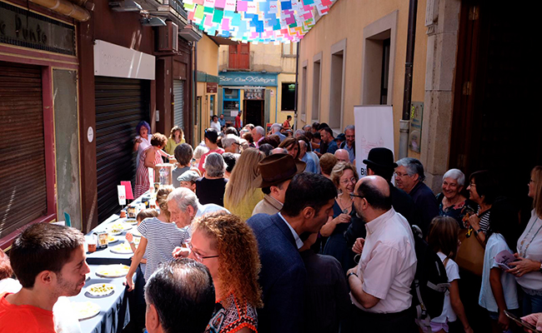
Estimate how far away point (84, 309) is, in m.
3.881
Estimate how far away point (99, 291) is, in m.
4.328
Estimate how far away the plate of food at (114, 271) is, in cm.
483.2
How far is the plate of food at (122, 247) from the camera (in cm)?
542.2
